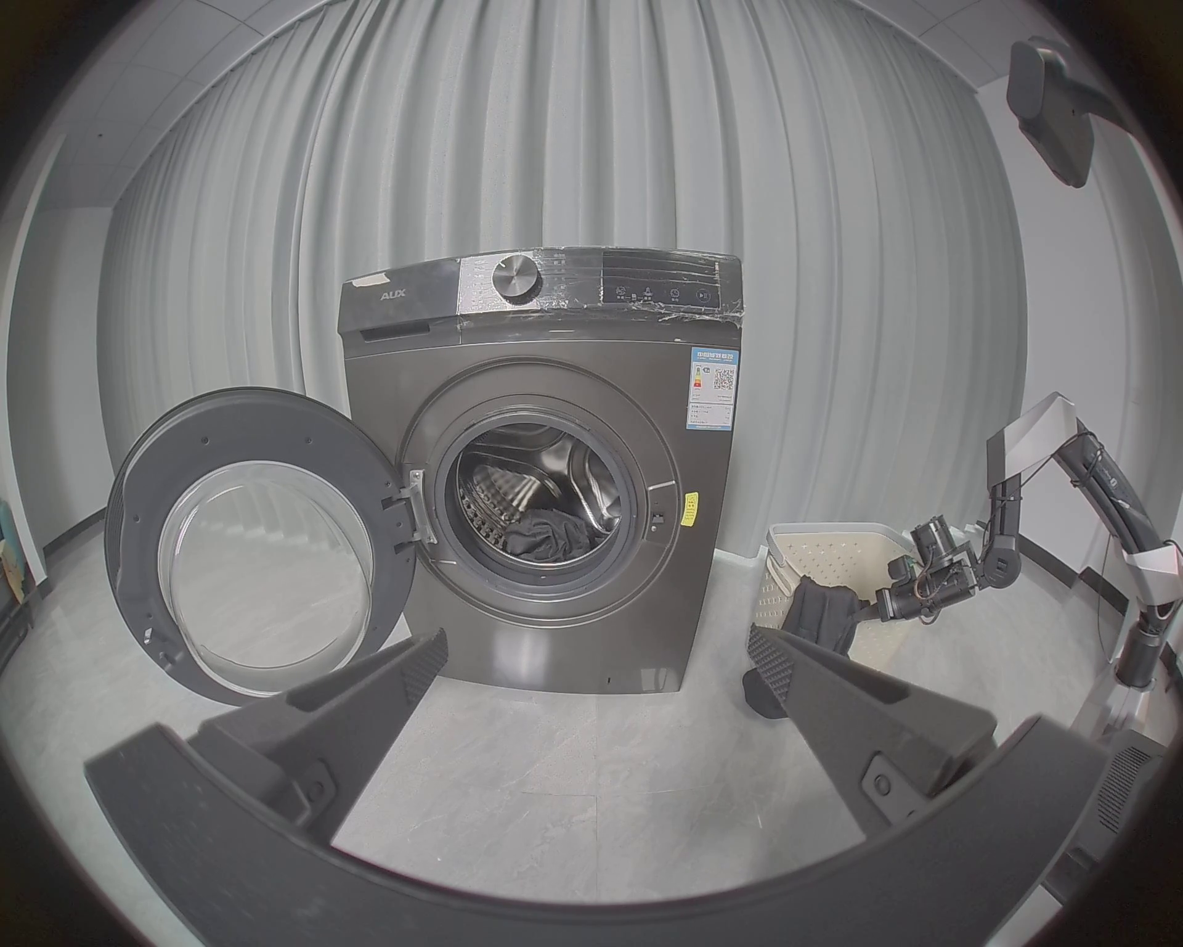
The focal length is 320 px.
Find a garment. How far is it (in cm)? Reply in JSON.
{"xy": [544, 534], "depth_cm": 63.4}
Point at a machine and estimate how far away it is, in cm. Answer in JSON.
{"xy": [519, 488], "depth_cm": 71.5}
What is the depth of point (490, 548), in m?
0.592
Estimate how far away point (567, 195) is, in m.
0.752
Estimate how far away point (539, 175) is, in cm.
75.6
